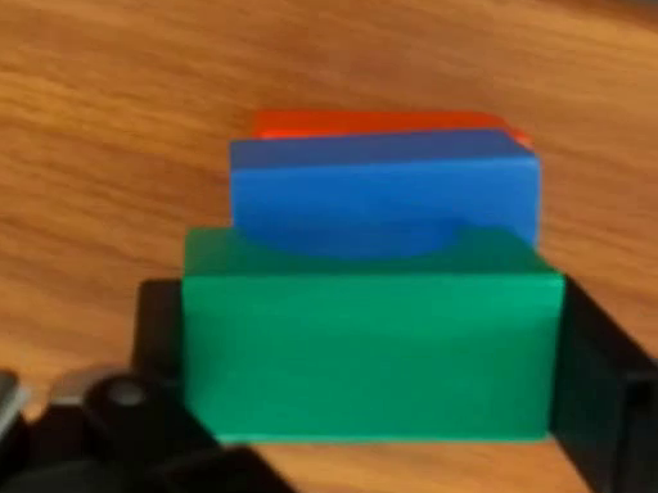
What's the depth of pixel (608, 62) in this frame?
[A] 141 millimetres
[B] 260 millimetres
[C] 77 millimetres
B

Estimate the distance from the camera to pixel (622, 262).
[A] 277 millimetres
[B] 942 millimetres
[C] 150 millimetres
[D] 511 millimetres
A

quick check: the green block seen at (374, 345) or pixel (40, 342) closer to cam?
[A] pixel (40, 342)
[B] the green block seen at (374, 345)
B

